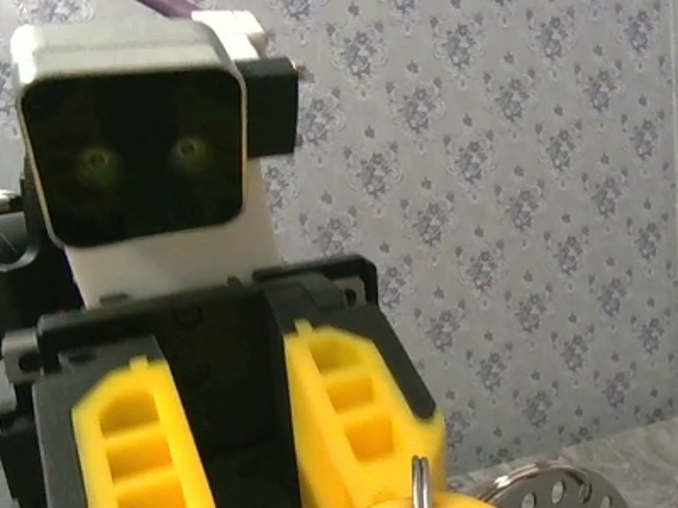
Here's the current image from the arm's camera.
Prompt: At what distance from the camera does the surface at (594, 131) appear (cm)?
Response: 78.5 cm

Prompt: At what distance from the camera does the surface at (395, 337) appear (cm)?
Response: 15.5 cm

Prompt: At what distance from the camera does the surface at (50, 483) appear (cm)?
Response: 11.7 cm

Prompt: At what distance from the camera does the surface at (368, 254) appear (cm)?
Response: 75.7 cm

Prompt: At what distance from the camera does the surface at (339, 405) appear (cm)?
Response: 14.1 cm

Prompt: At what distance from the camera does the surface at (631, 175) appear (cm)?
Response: 80.1 cm

